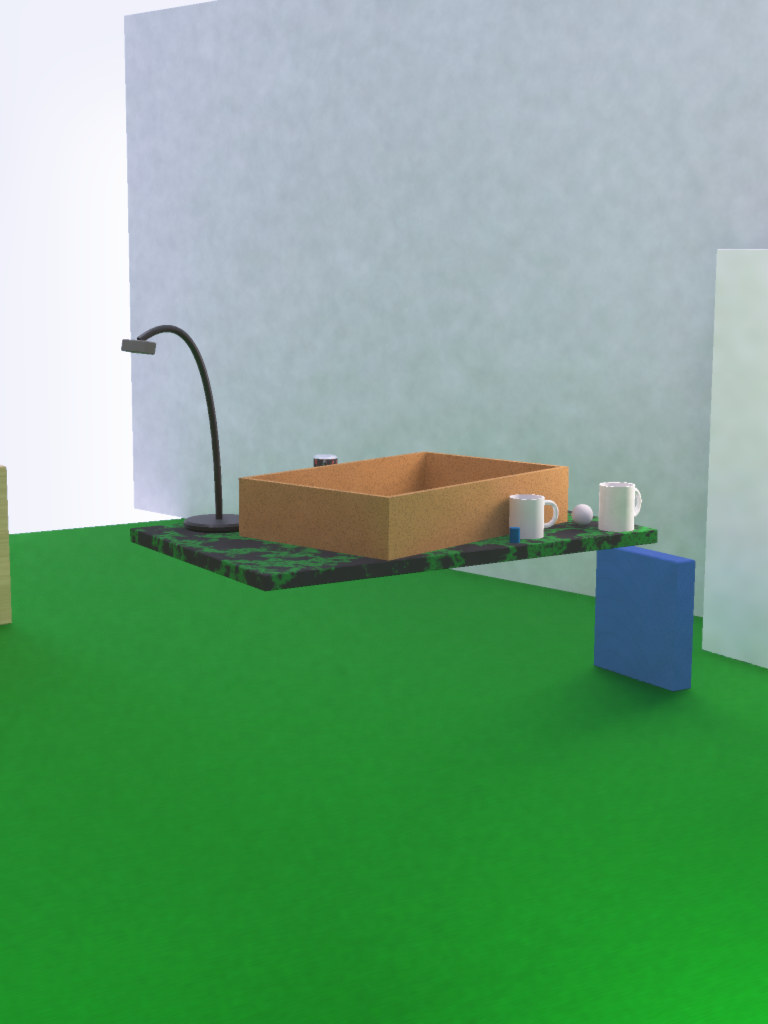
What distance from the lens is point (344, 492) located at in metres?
3.088

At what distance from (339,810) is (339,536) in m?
1.042

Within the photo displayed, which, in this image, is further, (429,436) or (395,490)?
(429,436)

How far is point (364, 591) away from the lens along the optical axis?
21.069 feet

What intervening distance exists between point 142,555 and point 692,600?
9.815ft

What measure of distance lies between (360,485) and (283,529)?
380 millimetres

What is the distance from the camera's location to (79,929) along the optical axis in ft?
10.533

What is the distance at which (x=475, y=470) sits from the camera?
142.38 inches

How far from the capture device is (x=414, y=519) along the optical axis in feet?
10.111

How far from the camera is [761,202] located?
5632 millimetres

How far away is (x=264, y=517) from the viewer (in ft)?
10.621

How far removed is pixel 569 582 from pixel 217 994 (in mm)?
3699

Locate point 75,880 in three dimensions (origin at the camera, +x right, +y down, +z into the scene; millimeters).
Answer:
(-663, 792, 3460)

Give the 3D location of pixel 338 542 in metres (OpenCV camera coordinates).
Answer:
(-0.088, 0.059, 3.114)

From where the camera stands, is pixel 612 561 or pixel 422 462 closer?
pixel 422 462

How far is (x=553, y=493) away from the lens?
3.434 metres

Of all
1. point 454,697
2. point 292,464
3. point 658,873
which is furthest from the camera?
point 292,464
